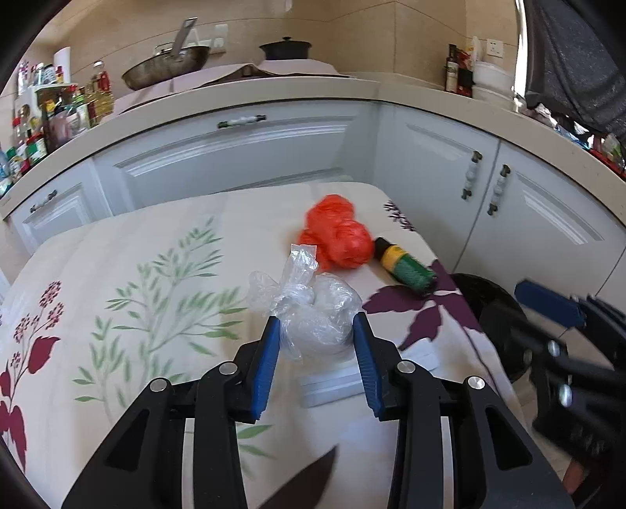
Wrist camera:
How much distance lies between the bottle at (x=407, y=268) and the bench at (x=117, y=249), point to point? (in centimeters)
34.2
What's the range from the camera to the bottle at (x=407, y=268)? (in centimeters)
18.7
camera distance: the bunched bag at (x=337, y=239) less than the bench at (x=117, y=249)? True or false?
True
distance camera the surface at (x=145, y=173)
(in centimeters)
44.0
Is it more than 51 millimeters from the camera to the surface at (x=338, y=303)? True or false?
True
